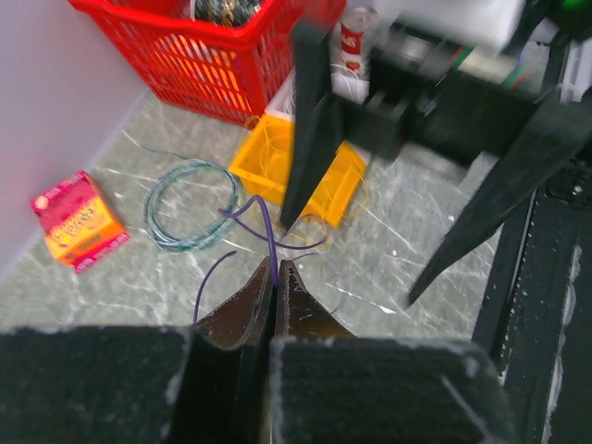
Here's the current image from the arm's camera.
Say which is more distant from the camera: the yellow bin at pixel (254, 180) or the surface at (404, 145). the yellow bin at pixel (254, 180)
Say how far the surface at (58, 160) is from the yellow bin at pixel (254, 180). 365 mm
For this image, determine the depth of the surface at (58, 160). 622 mm
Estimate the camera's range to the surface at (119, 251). 597 mm
